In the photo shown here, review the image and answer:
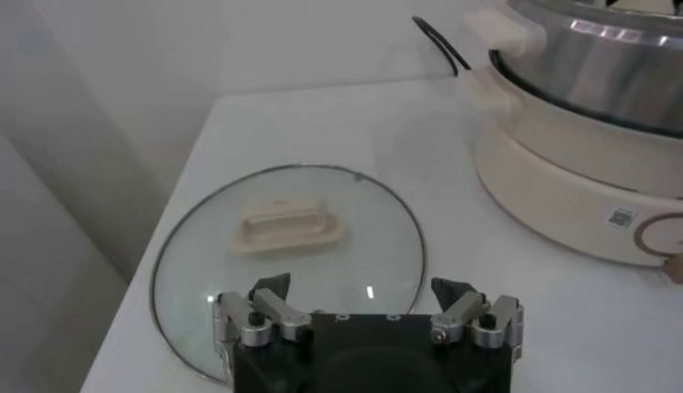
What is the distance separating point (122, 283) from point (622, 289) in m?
0.86

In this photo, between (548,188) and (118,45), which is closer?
(548,188)

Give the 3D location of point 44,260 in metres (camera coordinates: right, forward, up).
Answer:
(-0.488, 0.567, -0.100)

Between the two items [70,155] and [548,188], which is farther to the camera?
[70,155]

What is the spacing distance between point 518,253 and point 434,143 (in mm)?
206

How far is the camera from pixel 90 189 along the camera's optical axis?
759 mm

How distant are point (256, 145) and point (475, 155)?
312mm

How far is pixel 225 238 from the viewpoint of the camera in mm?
387

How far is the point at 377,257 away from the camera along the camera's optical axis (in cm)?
36.2

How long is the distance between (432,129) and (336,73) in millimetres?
217

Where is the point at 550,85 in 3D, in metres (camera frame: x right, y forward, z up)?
(0.177, 0.298, 0.096)

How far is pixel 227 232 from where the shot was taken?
394 millimetres

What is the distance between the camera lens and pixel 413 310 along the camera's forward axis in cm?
32.5

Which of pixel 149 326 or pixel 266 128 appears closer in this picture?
pixel 149 326

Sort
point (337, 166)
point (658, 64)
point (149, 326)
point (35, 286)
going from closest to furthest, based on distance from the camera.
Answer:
point (658, 64) → point (149, 326) → point (337, 166) → point (35, 286)

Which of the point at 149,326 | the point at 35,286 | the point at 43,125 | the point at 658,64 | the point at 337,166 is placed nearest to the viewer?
the point at 658,64

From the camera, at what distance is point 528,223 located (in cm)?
37.7

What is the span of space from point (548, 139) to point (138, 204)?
819 mm

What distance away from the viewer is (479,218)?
1.321 feet

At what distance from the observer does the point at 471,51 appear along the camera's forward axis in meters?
0.63

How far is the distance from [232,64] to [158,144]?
235 millimetres

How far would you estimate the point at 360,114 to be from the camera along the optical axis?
57.8 centimetres

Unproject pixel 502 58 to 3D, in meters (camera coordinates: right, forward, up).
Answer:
(0.160, 0.352, 0.141)
